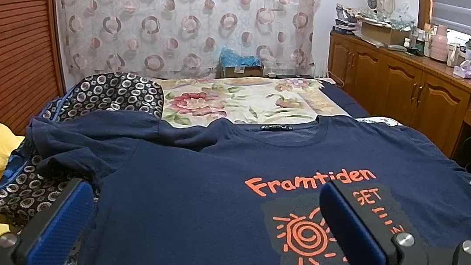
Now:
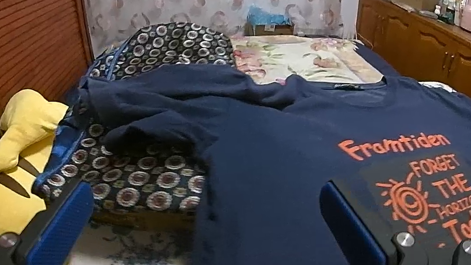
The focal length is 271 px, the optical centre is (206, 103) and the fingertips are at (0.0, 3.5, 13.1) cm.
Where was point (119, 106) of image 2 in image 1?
[50, 142]
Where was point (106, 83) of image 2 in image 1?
[46, 123]
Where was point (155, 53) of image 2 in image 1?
[94, 99]
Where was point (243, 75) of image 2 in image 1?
[159, 119]
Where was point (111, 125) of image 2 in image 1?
[45, 156]
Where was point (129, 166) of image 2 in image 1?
[51, 187]
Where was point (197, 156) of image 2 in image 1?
[96, 182]
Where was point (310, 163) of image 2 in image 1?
[211, 197]
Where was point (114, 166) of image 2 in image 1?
[42, 187]
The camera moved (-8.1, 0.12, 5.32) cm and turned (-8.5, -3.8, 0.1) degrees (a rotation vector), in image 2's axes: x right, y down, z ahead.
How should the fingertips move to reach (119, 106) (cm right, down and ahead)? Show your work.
Match in image 1: (50, 142)
Lens distortion: too large to triangulate
Depth by eye ≈ 23.3 cm
Right of the camera ≈ -7.8 cm
Down from the camera ≈ 0.3 cm
From the fingertips = (right, down, depth) − fingertips = (-7.8, 0.3, 23.3) − (0.0, 3.5, 13.1) = (-7.8, -3.2, 10.2) cm
Between the fingers? no
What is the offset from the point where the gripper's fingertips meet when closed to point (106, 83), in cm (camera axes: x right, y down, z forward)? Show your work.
Match in image 1: (46, 123)
Lens distortion: too large to triangulate
Depth by eye ≈ 25.5 cm
Right of the camera ≈ -10.0 cm
Down from the camera ≈ -2.0 cm
From the fingertips = (right, down, depth) − fingertips = (-10.0, -2.0, 25.5) − (0.0, 3.5, 13.1) = (-10.0, -5.5, 12.4) cm
Between the fingers? no
